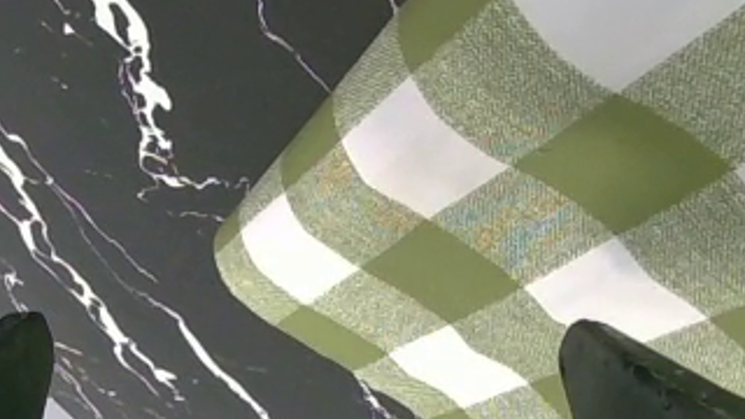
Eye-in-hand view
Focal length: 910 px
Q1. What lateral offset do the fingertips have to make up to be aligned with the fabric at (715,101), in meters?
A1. right by 0.060 meters

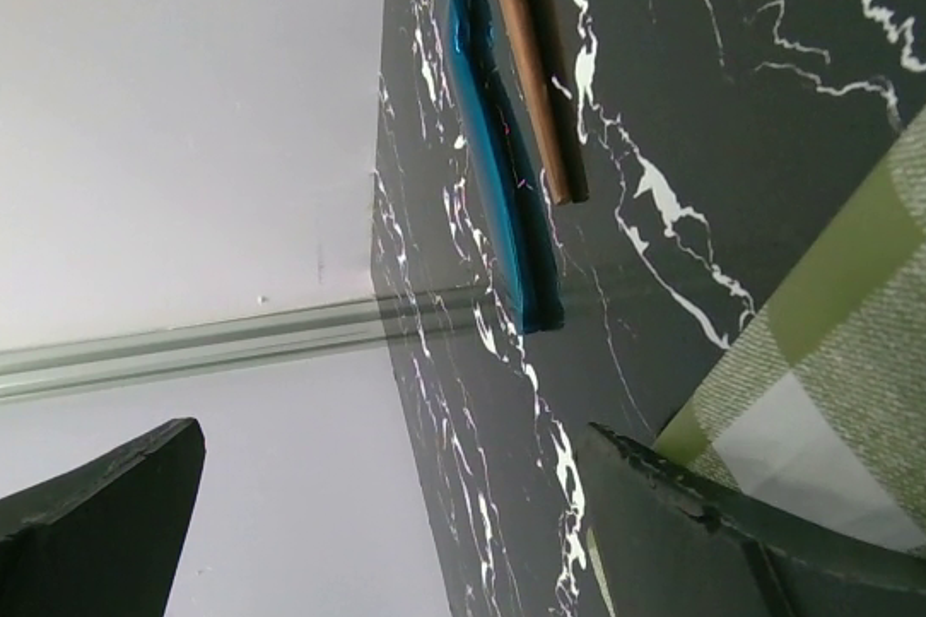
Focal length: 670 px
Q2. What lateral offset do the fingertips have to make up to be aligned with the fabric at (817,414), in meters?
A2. right by 0.061 meters

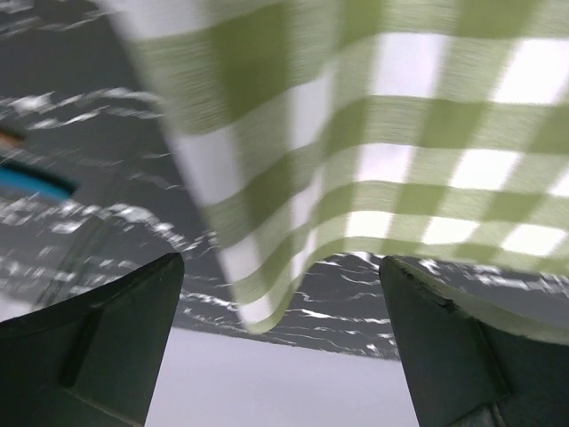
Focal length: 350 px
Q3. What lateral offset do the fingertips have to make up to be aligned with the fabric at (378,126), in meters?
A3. right by 0.043 meters

